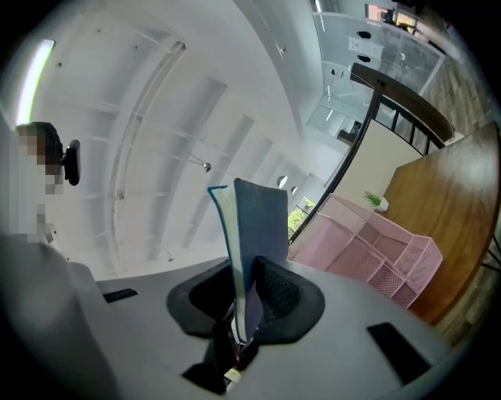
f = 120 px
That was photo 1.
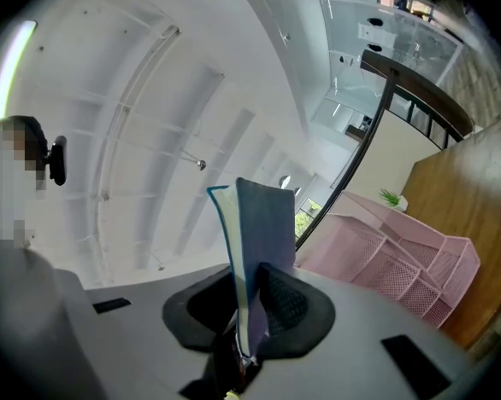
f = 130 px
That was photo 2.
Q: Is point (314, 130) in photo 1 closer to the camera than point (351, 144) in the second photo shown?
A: no
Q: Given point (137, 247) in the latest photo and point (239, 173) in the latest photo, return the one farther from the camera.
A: point (239, 173) in the latest photo
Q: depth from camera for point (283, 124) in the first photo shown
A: approximately 8.1 feet
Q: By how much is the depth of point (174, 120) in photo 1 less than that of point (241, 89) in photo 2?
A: 1.2 feet
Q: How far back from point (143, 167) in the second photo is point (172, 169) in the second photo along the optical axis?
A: approximately 1.3 feet
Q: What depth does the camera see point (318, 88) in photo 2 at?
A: approximately 8.4 feet
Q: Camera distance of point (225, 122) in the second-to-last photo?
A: approximately 8.7 feet
